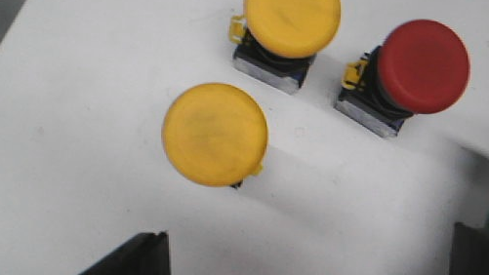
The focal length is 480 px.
Pushing the red button at 423,56 from its left side in the image, would it travel toward the edge or the middle of the photo?
=> the edge
To centre the red button at 423,56 in the photo, should the camera be panned right or left?
=> right
